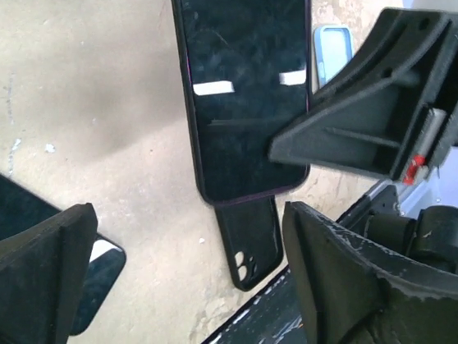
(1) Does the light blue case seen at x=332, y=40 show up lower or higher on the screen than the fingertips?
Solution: Higher
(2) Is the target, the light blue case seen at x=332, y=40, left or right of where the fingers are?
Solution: Right
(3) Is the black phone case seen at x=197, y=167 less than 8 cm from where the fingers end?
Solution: Yes
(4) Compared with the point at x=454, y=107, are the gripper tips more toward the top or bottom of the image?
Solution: Bottom
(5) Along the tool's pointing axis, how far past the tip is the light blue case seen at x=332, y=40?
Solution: 337 mm
